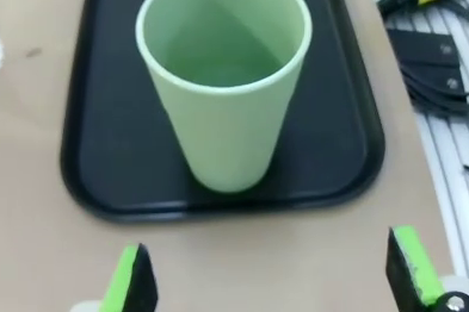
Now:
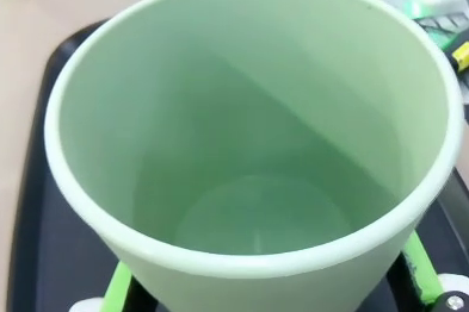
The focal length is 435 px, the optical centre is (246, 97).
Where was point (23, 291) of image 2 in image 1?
[75, 117]
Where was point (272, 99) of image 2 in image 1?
[238, 11]
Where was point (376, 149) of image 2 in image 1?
[283, 43]
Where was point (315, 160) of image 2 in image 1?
[259, 45]
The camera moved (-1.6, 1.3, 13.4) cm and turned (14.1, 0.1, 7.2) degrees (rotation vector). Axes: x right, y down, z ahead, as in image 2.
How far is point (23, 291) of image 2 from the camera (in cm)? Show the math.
Same point in image 1: (75, 117)
Lens distortion: too large to triangulate
Depth by eye ≈ 19.9 cm
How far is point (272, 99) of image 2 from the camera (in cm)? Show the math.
Same point in image 1: (238, 11)
Lens distortion: small
Without the rotation = (238, 11) rotated by (-14.1, -0.1, -7.2) degrees = (234, 121)
Parallax in x = 234 - 272 = -38 px
Pixels from centre = 234 - 246 = -12 px
Depth = (focal length · move right - pixels from centre · move ahead) / parallax = (435 · (-1.6) - (-12) · 13.4) / (-38) = (-696 - (-160.8)) / (-38) = -535.2 / (-38) = 14.1 cm
